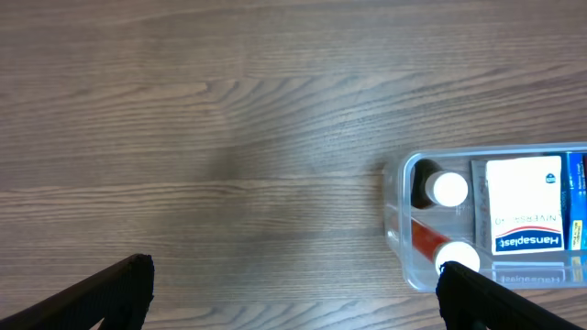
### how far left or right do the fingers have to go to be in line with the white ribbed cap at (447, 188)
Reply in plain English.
13.1 cm right, more or less.

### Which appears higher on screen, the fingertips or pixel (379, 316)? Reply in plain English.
The fingertips are higher in the 2D image.

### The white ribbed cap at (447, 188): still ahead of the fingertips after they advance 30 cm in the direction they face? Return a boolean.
false

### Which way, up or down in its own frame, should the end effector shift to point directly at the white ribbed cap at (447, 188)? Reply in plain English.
You'd move down.

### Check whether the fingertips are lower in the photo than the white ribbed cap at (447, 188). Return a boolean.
True.

